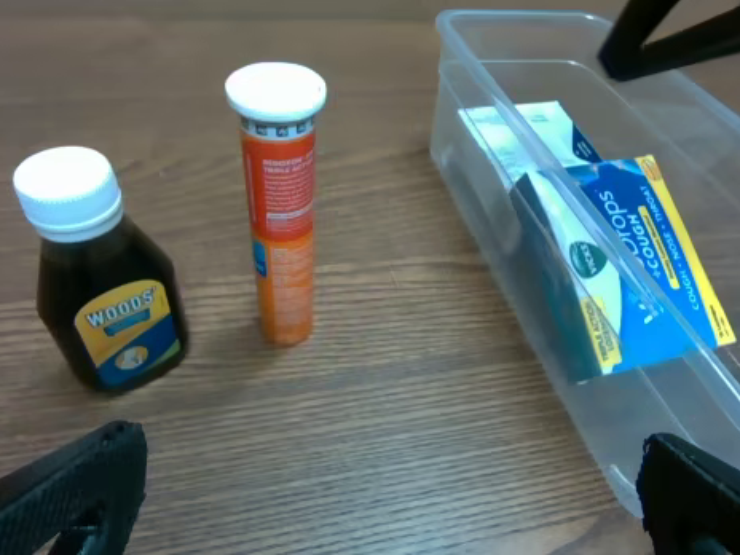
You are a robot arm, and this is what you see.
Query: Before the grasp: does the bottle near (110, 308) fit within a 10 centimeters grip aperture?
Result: Yes
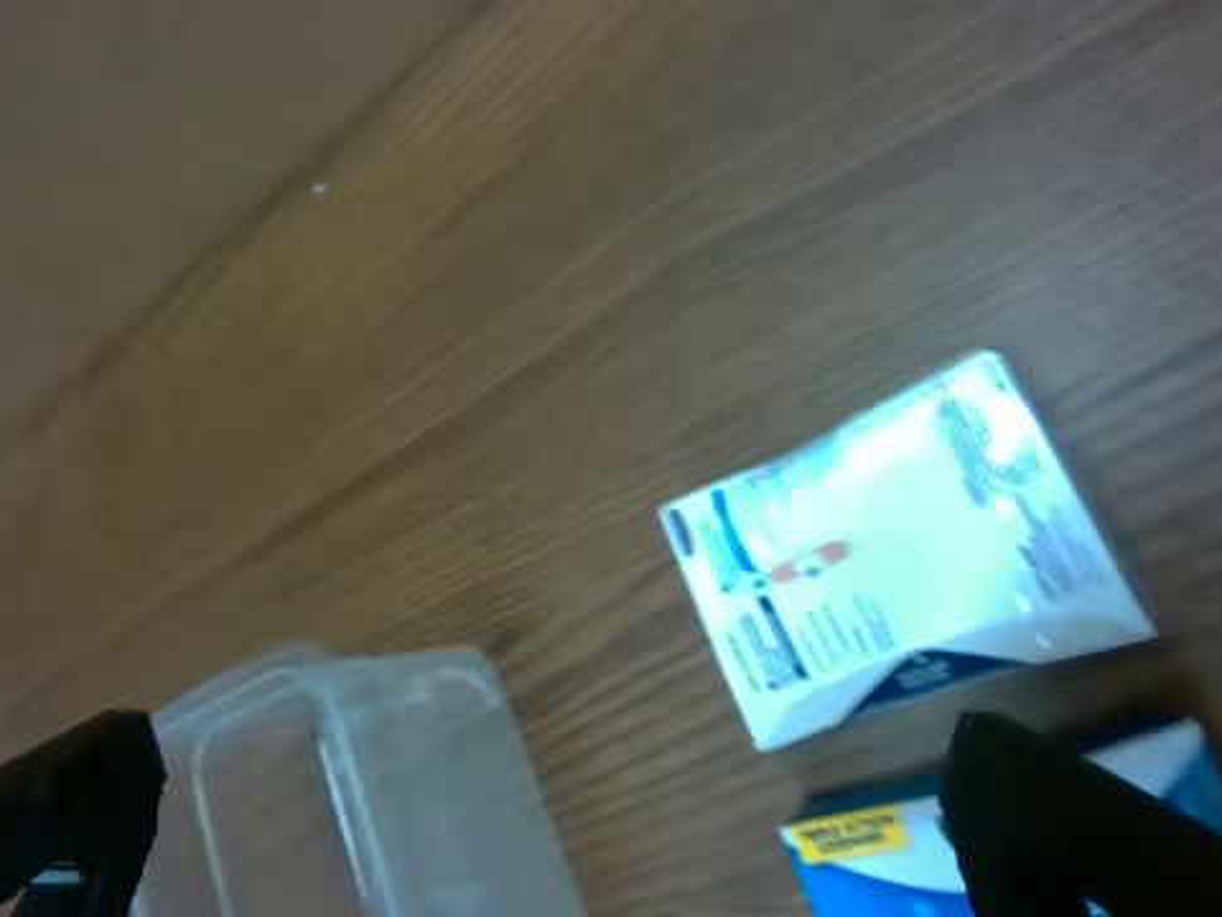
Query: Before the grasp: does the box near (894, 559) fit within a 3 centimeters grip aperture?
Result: No
